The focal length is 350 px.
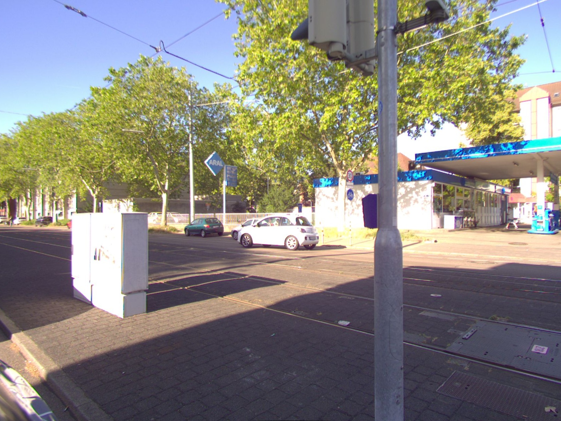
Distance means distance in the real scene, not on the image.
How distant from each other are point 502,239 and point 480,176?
51.9 ft

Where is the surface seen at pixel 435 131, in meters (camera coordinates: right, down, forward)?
(9.12, -4.49, 20.18)

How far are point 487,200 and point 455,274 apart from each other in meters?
30.1

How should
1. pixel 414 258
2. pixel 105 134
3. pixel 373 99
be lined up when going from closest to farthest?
1. pixel 373 99
2. pixel 414 258
3. pixel 105 134

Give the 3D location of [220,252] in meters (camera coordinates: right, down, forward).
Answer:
(-2.27, 1.55, 13.36)

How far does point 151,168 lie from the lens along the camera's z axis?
108 ft

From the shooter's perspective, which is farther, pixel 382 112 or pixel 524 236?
pixel 524 236

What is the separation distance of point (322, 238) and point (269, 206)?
22.6m

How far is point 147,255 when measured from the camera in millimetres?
4949

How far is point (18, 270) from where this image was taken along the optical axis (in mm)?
9556

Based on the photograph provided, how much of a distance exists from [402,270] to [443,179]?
17.7 metres

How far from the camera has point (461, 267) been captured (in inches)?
358

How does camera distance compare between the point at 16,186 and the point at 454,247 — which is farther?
the point at 16,186

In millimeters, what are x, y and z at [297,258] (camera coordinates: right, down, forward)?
(563, 1510, 11461)

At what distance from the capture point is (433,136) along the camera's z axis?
2018cm

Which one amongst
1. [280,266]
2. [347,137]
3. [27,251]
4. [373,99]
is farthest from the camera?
[347,137]

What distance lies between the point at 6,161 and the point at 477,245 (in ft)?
233

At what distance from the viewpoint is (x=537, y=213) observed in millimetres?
45637

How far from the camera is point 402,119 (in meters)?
1.90

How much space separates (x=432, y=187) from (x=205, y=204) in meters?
37.0

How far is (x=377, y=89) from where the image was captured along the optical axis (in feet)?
6.16

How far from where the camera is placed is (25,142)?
49.2m

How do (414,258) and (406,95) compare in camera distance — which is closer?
(406,95)
